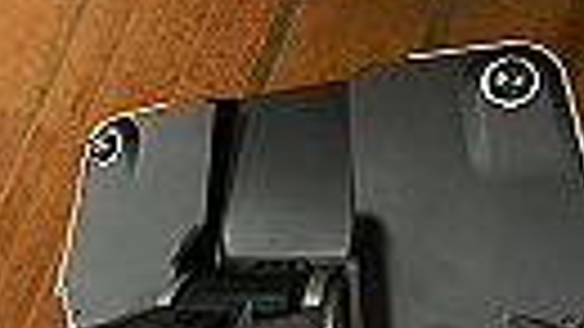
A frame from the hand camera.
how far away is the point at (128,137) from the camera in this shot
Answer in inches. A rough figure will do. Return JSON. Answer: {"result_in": 23}
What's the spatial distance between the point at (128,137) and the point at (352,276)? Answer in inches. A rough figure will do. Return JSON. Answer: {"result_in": 15}
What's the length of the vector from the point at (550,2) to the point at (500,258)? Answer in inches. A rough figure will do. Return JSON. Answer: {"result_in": 21}
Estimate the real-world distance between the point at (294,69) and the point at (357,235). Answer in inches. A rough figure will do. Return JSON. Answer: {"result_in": 19}
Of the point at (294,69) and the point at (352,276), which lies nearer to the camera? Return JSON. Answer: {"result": "point at (352,276)"}
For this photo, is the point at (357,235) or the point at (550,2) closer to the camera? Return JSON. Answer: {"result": "point at (357,235)"}
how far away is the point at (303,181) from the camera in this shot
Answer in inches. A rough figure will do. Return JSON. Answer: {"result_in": 19}
